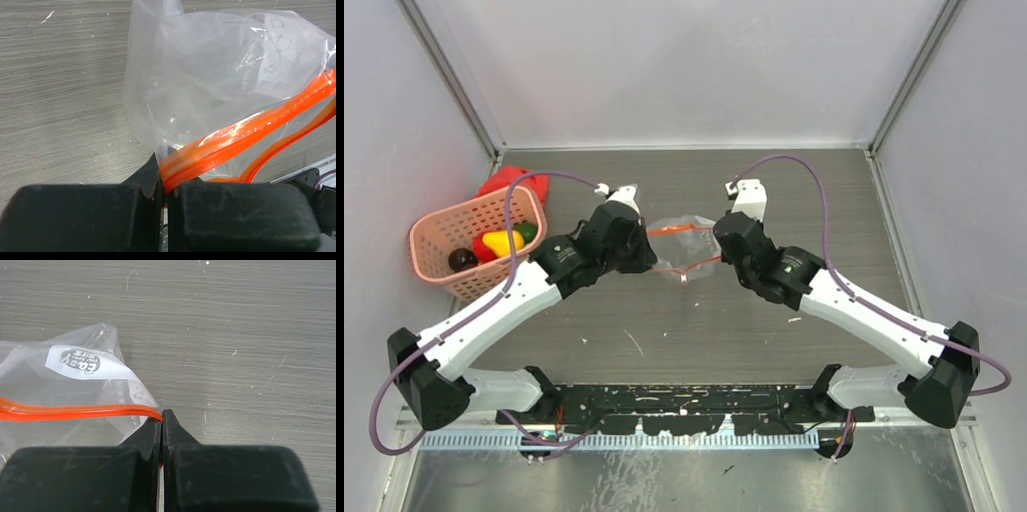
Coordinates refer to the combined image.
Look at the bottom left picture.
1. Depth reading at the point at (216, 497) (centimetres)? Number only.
2.9
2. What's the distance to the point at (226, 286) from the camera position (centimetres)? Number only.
42.5
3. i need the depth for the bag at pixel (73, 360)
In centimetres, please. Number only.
38.9
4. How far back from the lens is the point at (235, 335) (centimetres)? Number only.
40.1
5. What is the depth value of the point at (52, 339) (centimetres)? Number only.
40.3
